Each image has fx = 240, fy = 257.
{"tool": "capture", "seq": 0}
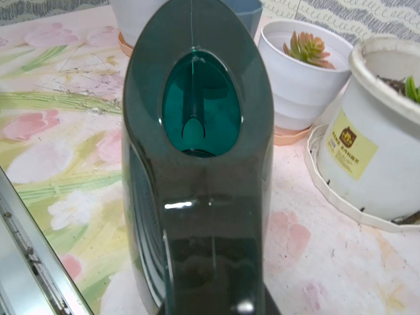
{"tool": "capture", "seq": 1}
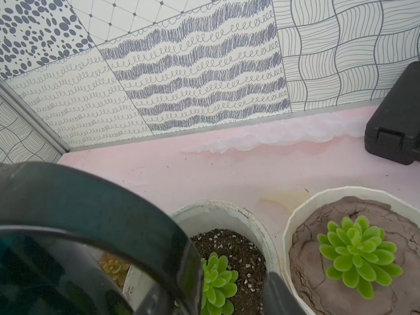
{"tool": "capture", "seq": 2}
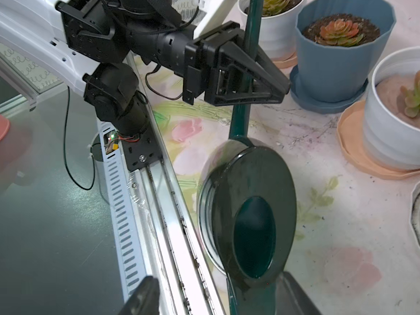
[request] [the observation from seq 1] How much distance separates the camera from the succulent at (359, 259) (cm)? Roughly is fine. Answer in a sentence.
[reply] I'd say 22 centimeters.
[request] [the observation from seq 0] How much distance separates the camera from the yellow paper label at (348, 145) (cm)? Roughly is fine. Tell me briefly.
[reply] Roughly 26 centimeters.
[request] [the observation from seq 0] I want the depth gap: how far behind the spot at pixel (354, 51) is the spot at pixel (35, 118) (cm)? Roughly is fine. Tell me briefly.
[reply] 10 centimeters more distance.
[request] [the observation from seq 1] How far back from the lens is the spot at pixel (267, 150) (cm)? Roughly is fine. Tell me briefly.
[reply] Approximately 52 centimeters.
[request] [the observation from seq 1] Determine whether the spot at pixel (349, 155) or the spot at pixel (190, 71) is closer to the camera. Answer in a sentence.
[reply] The nearer one is the spot at pixel (349, 155).
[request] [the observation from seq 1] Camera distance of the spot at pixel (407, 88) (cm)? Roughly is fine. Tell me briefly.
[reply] 40 centimeters, roughly.
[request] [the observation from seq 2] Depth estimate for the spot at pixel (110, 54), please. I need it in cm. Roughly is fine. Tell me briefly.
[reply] Estimated at 30 centimeters.
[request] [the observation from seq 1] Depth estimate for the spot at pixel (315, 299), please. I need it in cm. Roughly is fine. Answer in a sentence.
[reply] It's 23 centimeters away.
